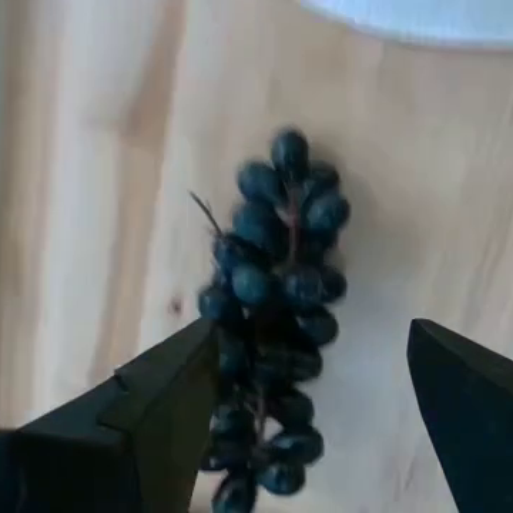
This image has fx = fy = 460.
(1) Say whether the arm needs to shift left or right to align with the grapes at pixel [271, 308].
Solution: Left
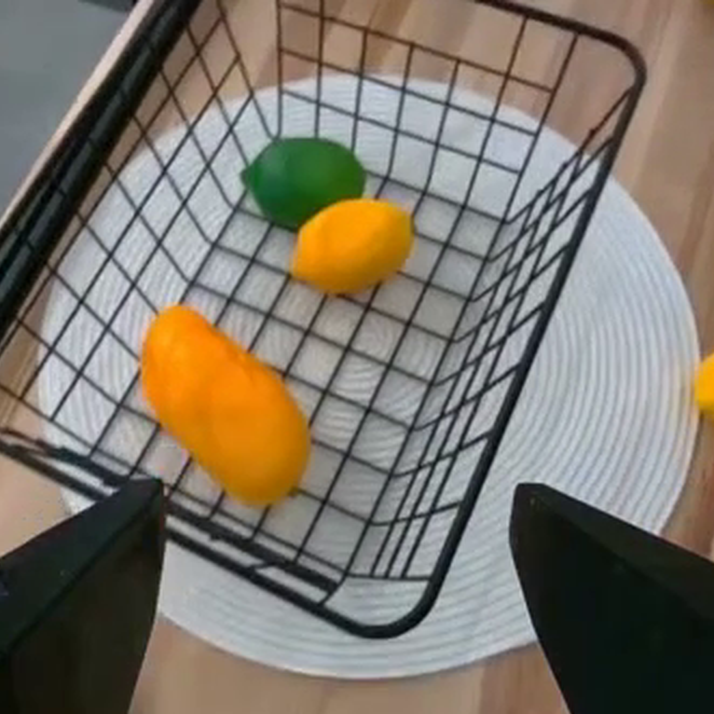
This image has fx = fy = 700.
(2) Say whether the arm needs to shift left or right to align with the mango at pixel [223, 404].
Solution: Left
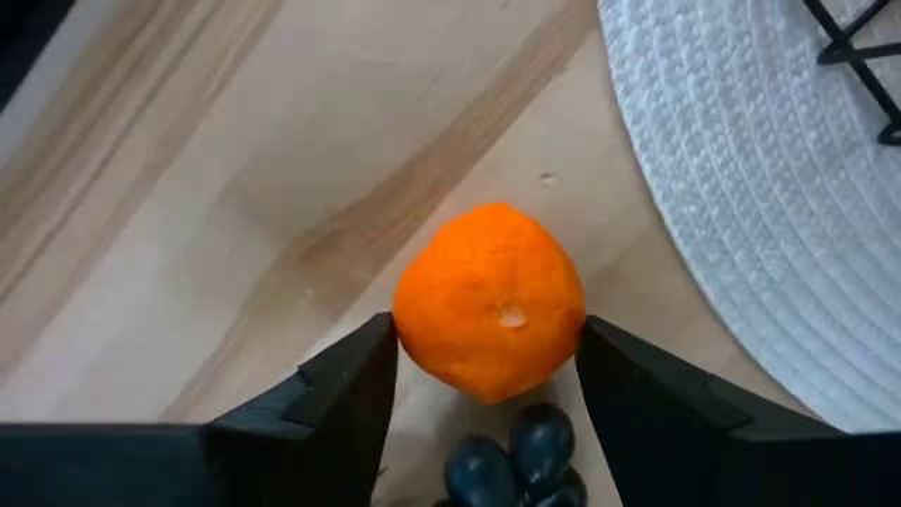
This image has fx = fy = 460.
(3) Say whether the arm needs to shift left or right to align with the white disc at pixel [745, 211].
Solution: Right
